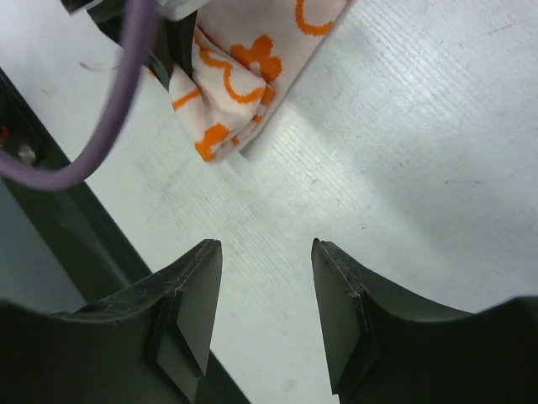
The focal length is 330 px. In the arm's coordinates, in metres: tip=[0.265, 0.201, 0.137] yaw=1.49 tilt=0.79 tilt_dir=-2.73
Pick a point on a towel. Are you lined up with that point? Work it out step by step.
Towel: pixel (253, 46)
Where the gripper would land, going straight down: (335, 195)
Error right in the picture ≈ -0.073 m
Error up in the picture ≈ 0.121 m
Picture right, in the arm's axes = (cos(yaw), sin(yaw)) = (cos(1.49), sin(1.49)) = (0.081, 0.997)
Picture up, in the arm's axes = (-sin(yaw), cos(yaw)) = (-0.997, 0.081)
Move = error right × picture right + error up × picture up = -0.073 × (0.081, 0.997) + 0.121 × (-0.997, 0.081) = (-0.127, -0.063) m
Target = tip + move = (0.265, 0.201) + (-0.127, -0.063) = (0.138, 0.138) m
Length of the move = √((-0.127)² + (-0.063)²) = 0.142 m
Lined up (within 0.02 m)? 0.142 ≥ 0.02, so no
